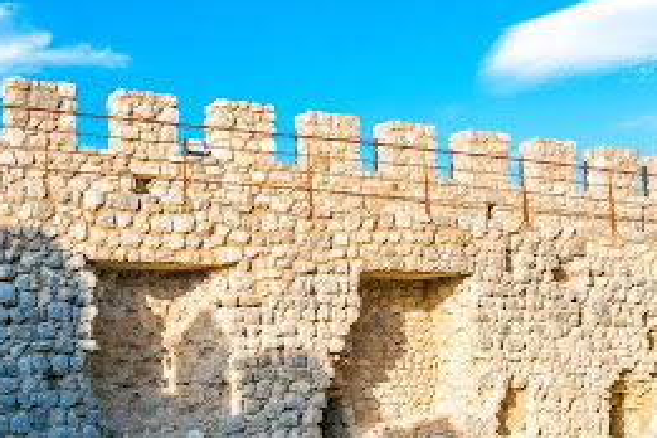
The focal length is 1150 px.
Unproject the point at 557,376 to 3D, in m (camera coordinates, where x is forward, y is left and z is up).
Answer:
(15.36, -3.07, -2.12)

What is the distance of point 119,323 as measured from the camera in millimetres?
12546

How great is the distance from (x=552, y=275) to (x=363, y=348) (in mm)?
2937

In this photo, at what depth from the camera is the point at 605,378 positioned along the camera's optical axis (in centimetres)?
1588

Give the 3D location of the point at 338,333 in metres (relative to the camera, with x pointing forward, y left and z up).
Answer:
(13.51, -0.12, -1.36)

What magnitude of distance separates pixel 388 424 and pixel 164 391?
3.10 meters

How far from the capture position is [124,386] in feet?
40.8

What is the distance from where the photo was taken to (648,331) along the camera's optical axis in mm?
16476

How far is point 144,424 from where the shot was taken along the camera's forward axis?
40.5 ft

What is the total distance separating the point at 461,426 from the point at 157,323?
165 inches

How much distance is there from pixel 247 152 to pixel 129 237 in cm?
191

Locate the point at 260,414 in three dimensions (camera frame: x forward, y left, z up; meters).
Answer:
(12.70, 0.76, -2.18)

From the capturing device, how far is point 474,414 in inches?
568

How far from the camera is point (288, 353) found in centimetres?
1307

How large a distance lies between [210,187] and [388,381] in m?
3.60

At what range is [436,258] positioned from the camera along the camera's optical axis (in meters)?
14.5

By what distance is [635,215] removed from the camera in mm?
16820

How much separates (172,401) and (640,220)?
785cm
